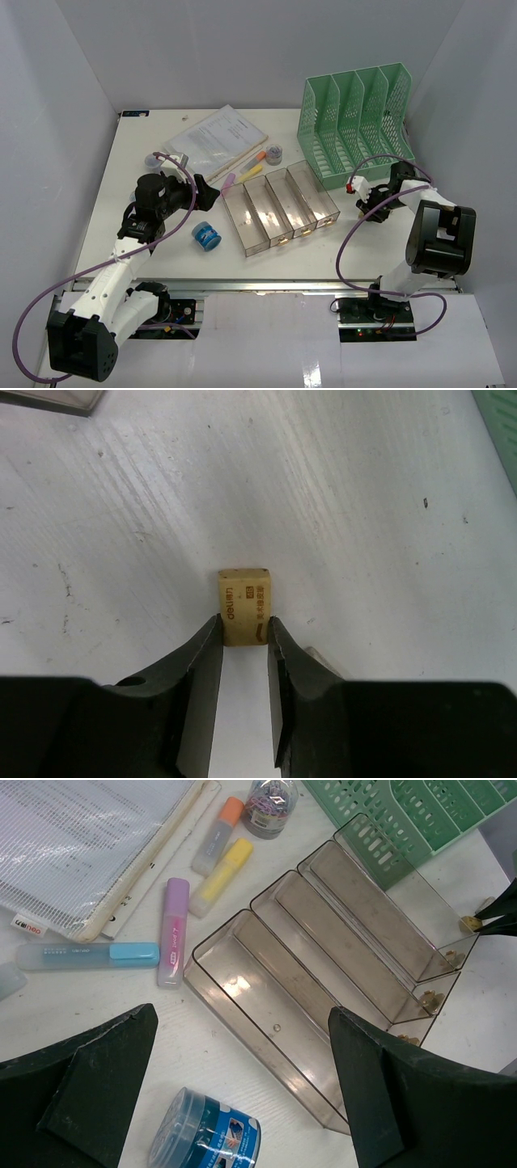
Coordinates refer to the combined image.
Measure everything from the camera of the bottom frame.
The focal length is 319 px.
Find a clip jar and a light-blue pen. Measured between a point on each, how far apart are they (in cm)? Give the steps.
Clip jar: at (271, 804), depth: about 38.2 cm
Light-blue pen: at (89, 955), depth: about 29.0 cm
Offset in the image plane: about 25.6 cm
Depth offset = 38.2 - 29.0 = 9.2 cm
Distance = sqrt(offset in the image plane^2 + depth offset^2) = sqrt(25.6^2 + 9.2^2) = 27.2 cm
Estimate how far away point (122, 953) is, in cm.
29.5
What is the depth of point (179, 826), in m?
0.37
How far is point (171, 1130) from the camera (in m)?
0.23
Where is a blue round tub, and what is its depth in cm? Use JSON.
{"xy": [206, 1136], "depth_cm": 23.2}
